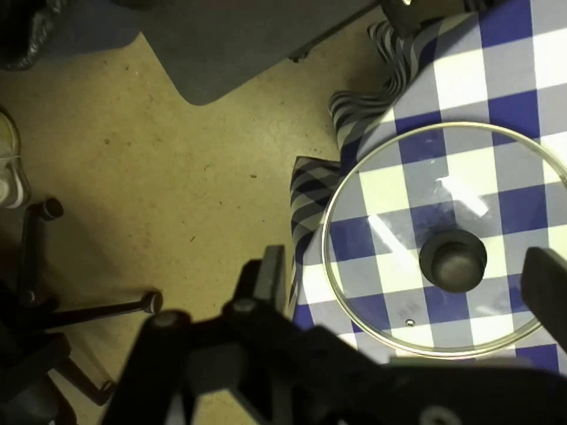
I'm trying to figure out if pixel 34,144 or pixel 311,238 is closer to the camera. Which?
Pixel 311,238.
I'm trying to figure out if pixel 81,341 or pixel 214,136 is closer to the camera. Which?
Pixel 214,136.
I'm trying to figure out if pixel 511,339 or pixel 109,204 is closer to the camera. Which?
Pixel 511,339.
